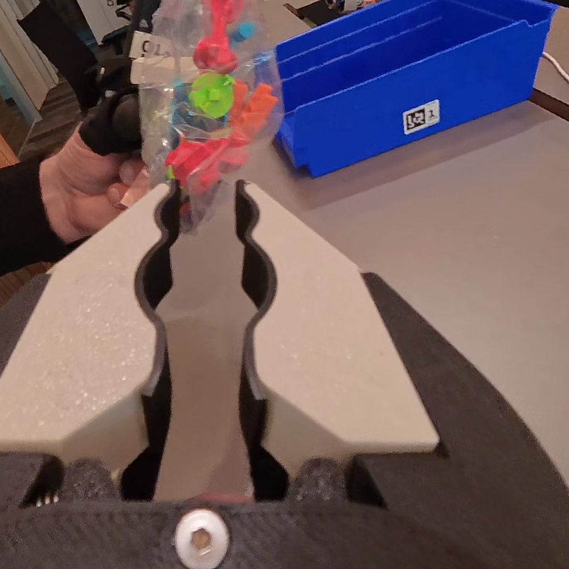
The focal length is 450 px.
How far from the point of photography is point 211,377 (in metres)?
0.396

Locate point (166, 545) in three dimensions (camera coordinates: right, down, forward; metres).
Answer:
(-0.013, 0.028, 0.052)

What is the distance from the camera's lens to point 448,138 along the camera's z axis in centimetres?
54.4

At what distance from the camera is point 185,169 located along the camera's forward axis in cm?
14.5

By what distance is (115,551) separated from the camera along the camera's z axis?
5.0 centimetres

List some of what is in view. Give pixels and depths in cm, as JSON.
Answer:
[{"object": "blue bin", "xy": [409, 74], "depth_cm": 47.8}]

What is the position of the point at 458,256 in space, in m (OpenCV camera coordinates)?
(0.146, -0.030, 0.428)

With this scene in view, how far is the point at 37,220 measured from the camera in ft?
1.128

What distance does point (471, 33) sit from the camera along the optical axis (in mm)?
604

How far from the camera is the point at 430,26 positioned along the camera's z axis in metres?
0.650

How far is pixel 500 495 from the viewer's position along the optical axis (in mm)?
67

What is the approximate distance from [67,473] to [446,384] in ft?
0.191
